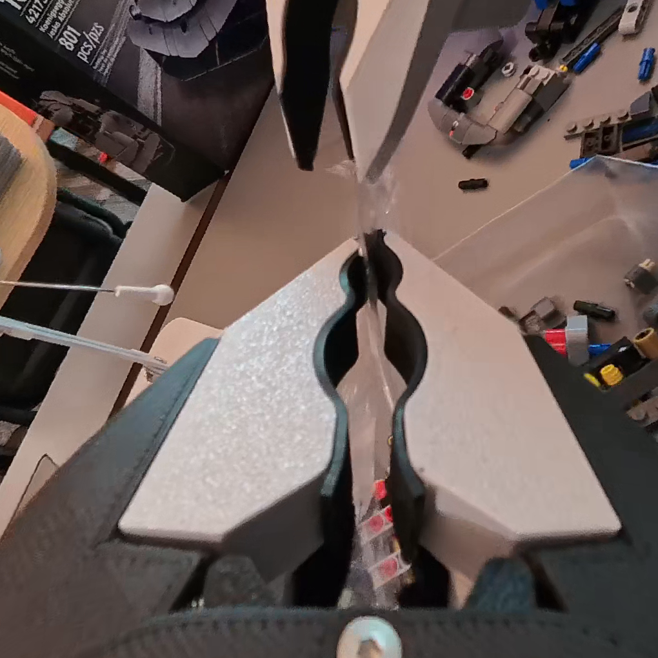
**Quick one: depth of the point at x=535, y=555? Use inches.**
I'd say 2.4 in.

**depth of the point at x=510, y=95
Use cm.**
Roughly 26.4 cm from the viewpoint.

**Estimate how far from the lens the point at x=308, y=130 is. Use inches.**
Around 5.8 in.

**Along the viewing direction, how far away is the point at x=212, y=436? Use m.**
0.079 m.

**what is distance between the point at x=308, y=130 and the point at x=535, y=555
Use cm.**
About 12.4 cm apart.

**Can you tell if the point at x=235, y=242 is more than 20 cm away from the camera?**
yes

